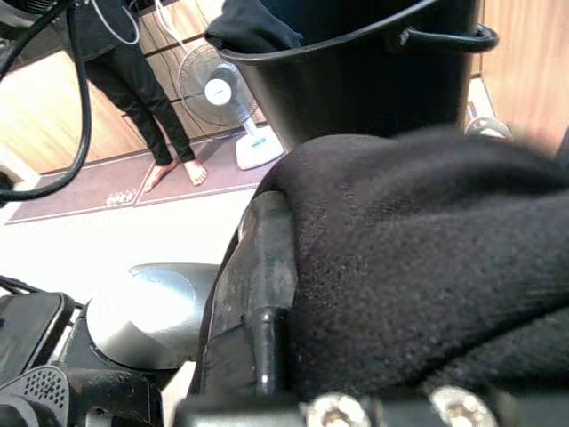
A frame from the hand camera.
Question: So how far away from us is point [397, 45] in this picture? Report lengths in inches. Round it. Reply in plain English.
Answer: The depth is 13 in.

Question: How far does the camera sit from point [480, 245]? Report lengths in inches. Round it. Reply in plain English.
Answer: Somewhere near 3 in.

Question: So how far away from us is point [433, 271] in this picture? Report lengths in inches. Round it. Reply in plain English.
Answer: It's roughly 3 in from the lens.

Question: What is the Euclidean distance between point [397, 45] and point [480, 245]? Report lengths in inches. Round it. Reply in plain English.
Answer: ~12 in

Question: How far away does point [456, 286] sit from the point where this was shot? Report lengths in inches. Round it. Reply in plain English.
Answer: The camera is 3 in from point [456, 286].

